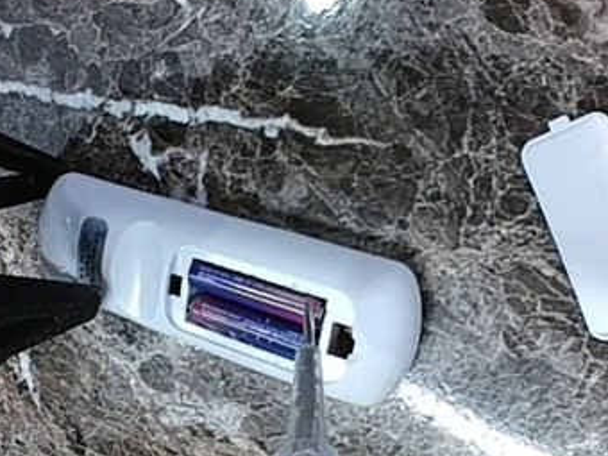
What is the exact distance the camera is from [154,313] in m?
0.19

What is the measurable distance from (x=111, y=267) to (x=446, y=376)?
4.47 inches

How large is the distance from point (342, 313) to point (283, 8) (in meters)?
0.10

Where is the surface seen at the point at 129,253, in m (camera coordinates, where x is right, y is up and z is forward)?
(-0.057, -0.008, 0.195)

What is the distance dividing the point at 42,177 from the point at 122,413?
0.326 ft

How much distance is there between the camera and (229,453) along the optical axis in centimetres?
21.6

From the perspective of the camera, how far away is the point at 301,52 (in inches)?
7.28

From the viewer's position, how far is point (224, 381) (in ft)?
0.69

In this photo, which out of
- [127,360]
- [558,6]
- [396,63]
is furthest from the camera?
[127,360]

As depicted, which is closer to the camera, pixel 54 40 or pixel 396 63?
pixel 396 63

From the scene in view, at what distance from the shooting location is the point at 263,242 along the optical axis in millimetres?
184

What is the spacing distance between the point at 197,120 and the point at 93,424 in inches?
5.41

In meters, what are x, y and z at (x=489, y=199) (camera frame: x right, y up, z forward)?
(0.052, 0.008, 0.168)

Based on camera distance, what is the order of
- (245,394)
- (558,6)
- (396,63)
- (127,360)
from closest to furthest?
1. (558,6)
2. (396,63)
3. (245,394)
4. (127,360)

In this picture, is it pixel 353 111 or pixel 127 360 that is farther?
pixel 127 360

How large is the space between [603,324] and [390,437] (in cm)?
7.7

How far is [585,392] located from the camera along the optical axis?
0.534 feet

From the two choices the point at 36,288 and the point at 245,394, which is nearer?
the point at 36,288

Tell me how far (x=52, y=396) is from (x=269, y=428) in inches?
4.29

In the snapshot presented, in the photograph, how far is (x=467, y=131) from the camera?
0.551 feet

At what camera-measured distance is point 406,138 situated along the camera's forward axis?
0.18 meters

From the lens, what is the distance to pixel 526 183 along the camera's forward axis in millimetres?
163

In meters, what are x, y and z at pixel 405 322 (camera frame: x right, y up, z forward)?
(0.028, -0.027, 0.170)
